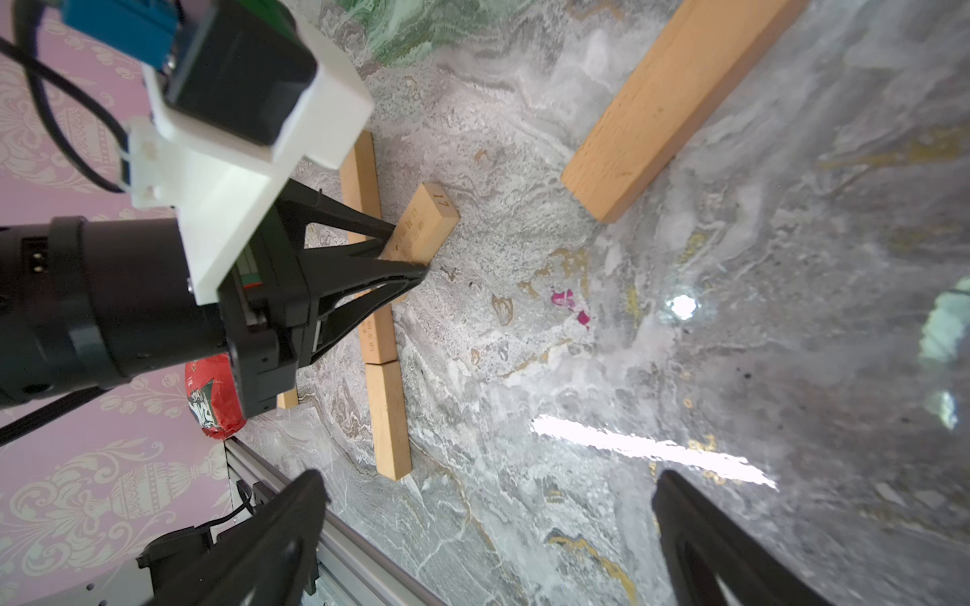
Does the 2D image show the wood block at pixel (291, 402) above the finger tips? yes
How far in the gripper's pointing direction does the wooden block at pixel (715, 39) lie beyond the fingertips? 55 millimeters
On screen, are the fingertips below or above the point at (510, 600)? above
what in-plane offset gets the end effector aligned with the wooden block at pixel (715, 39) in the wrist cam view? right 65 millimeters and up 106 millimeters
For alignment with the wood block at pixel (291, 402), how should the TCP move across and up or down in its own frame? left 216 millimeters and down 177 millimeters
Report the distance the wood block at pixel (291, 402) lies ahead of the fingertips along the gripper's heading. 223 millimeters
